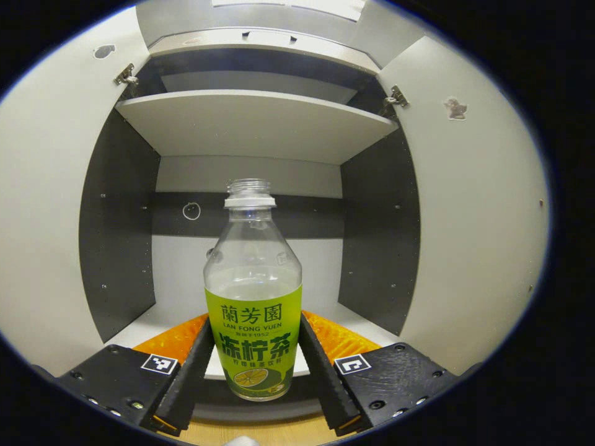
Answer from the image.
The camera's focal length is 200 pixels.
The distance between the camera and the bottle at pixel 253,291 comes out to 9.0 cm.
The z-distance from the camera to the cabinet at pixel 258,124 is 30.8 cm.
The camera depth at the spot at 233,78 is 30.6 cm.
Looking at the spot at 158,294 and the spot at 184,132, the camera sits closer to the spot at 184,132.
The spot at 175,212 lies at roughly 38.6 cm from the camera.
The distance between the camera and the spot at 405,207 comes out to 30.0 cm.
